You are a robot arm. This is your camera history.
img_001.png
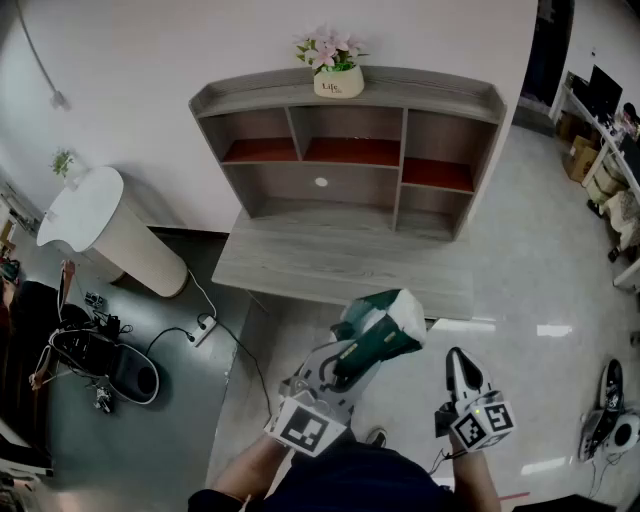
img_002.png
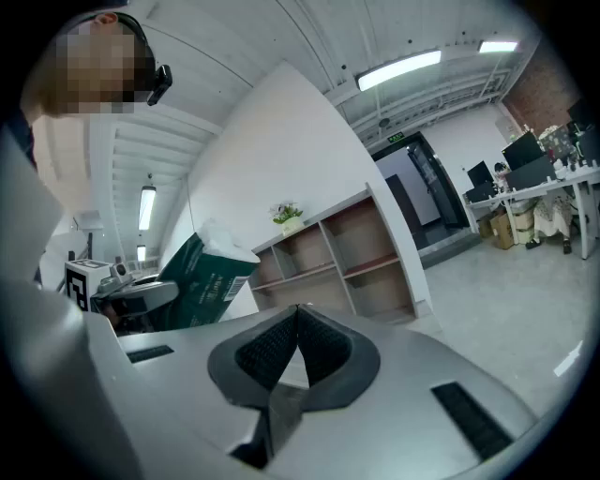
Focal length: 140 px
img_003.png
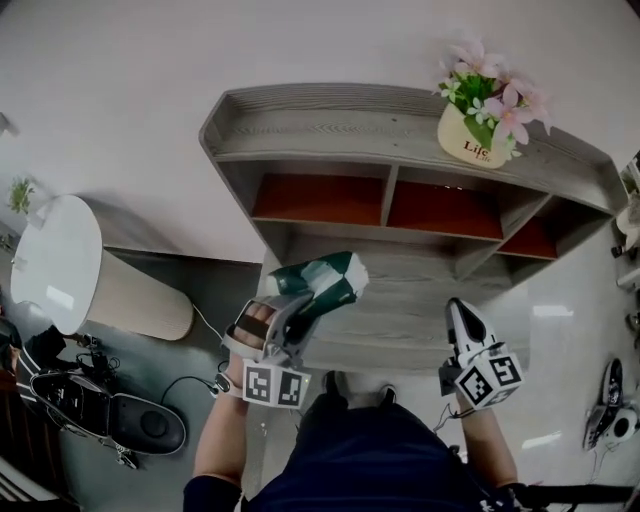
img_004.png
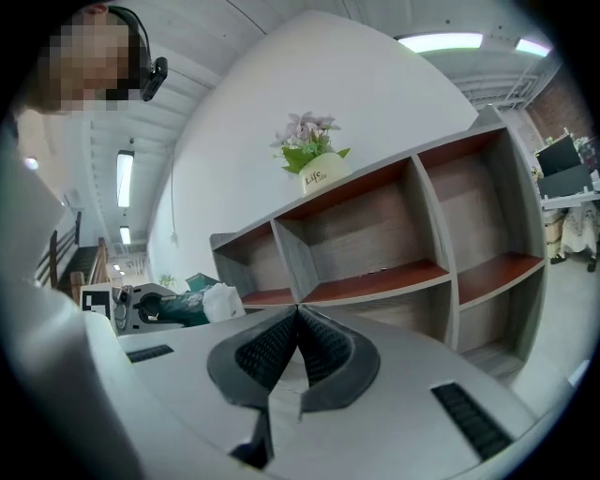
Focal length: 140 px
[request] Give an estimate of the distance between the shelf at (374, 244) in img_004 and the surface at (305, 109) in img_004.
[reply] They're about 0.510 m apart.
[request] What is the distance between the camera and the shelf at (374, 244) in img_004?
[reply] 0.338 m.
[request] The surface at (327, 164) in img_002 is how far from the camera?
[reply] Looks like 0.727 m.
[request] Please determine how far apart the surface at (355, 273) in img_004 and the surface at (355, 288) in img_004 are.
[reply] My estimate is 0.085 m.
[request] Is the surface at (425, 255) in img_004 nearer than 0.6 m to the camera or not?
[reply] yes
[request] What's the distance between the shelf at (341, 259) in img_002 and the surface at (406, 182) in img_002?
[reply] Straight line: 3.365 m.
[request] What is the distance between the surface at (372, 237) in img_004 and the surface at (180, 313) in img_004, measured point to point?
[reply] About 0.437 m apart.
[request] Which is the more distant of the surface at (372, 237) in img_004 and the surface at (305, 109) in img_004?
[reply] Farther: the surface at (305, 109) in img_004
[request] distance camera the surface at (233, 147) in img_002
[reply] It's 1.140 m away.
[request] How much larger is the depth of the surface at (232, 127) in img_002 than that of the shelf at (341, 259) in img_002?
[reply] Estimated 0.492 m.
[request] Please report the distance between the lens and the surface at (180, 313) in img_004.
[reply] 0.177 m, roughly.
